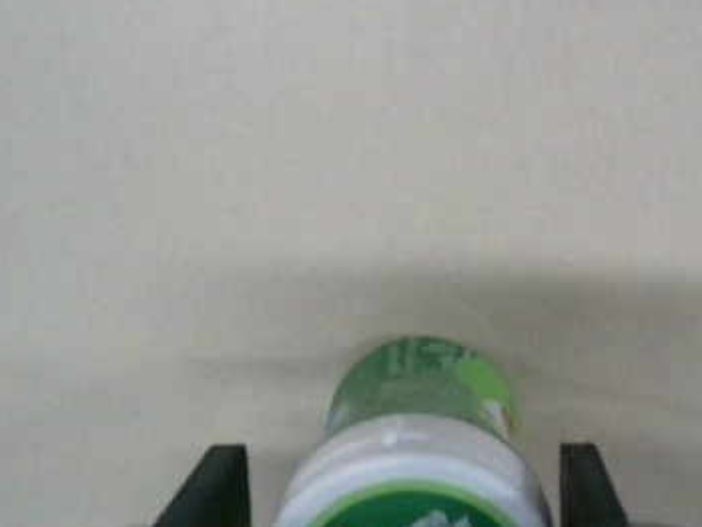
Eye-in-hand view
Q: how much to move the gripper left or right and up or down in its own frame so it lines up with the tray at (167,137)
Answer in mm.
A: You'd move 68 millimetres to the left and 64 millimetres up.
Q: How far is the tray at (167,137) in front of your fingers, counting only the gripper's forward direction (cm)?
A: The tray at (167,137) is 6.2 centimetres ahead.
